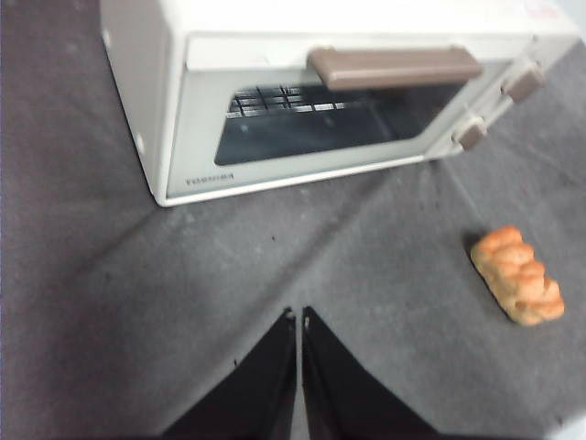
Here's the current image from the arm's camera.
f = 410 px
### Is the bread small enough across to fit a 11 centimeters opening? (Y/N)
Y.

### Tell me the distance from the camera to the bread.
41.8 centimeters or so.

